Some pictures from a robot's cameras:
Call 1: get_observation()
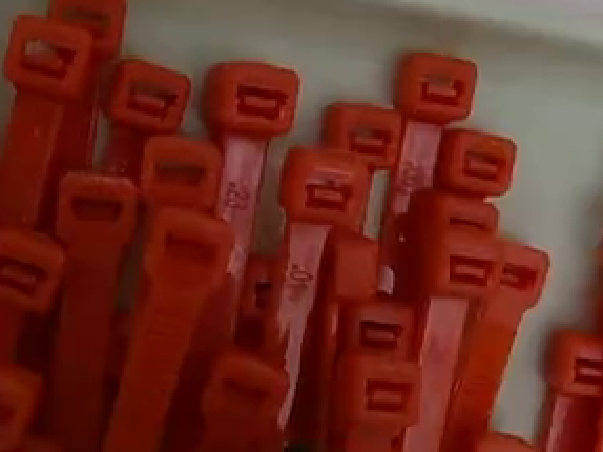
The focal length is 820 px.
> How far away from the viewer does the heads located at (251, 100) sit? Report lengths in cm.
The depth is 9.7 centimeters.
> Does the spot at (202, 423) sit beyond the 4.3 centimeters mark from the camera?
yes
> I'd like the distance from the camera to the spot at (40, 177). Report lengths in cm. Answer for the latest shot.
It's roughly 9.4 centimeters from the lens.
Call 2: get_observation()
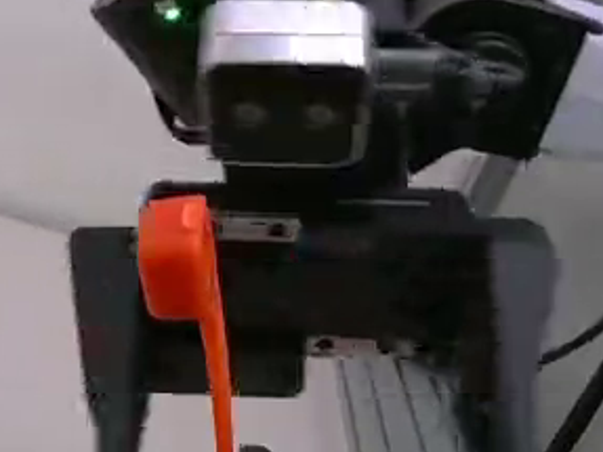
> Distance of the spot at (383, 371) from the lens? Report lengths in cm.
90.7 centimeters, roughly.
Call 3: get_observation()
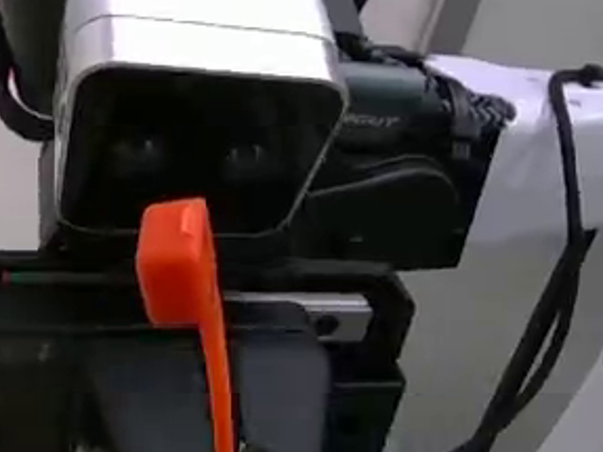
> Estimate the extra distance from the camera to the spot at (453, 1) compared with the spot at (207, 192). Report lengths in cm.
Estimated 72.9 centimeters.
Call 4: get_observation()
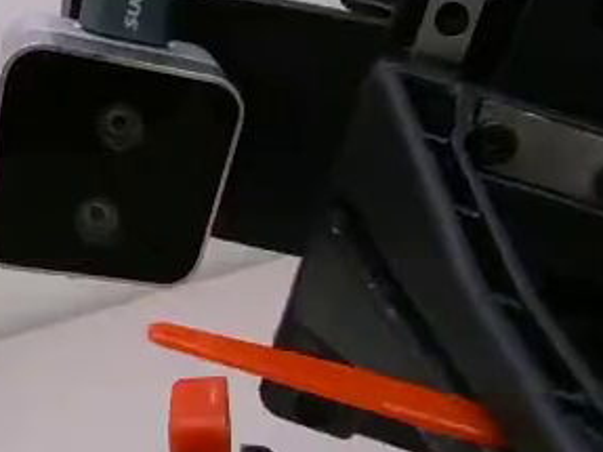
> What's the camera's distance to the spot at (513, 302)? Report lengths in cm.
Looks like 9.6 centimeters.
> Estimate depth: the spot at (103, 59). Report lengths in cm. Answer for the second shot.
It's roughly 89.7 centimeters from the lens.
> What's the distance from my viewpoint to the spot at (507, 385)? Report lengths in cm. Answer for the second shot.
21.0 centimeters.
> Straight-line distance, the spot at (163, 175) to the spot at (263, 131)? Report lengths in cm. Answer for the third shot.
The distance is about 2.0 centimeters.
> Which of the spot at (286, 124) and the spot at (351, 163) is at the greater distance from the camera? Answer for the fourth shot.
the spot at (286, 124)
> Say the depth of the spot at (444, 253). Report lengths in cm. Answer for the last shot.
I'd estimate 10.1 centimeters.
